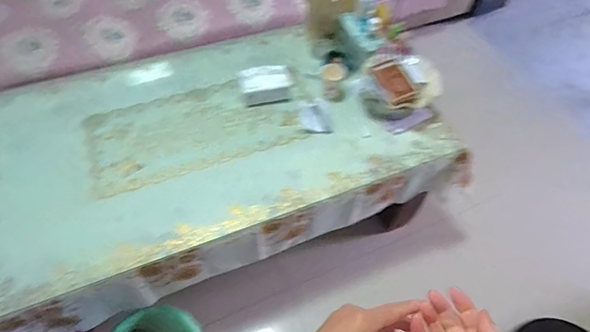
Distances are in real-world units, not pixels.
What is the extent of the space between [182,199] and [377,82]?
61.7 centimetres

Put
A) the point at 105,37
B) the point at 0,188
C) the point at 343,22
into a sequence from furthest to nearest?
the point at 105,37
the point at 343,22
the point at 0,188

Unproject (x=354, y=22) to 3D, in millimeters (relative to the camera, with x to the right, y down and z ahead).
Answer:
(186, -451, 1237)

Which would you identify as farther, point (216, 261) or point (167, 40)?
point (167, 40)

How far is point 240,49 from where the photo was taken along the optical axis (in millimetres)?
1359

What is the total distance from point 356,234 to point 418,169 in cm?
37.4

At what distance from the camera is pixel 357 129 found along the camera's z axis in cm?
111.9

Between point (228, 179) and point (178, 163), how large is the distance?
0.145 metres

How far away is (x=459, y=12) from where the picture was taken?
89.88 inches

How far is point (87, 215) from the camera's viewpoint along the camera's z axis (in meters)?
0.943

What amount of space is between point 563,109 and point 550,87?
20.7 cm

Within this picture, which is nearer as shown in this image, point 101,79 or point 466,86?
point 101,79

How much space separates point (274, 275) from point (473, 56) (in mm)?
1911

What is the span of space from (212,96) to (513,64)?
2.058 metres

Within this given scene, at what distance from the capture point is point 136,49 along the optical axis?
4.831 feet

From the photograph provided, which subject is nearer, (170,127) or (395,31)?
(170,127)

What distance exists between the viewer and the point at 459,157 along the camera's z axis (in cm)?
112.6

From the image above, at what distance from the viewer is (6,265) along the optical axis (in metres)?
0.847

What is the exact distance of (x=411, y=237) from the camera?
1.443 metres

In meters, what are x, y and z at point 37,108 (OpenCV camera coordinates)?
(-0.741, -0.167, 1.133)

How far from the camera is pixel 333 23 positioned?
50.41 inches

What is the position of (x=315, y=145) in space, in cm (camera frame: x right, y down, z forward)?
(5.7, -5.6, 108.2)

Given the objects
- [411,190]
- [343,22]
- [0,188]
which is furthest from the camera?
[343,22]
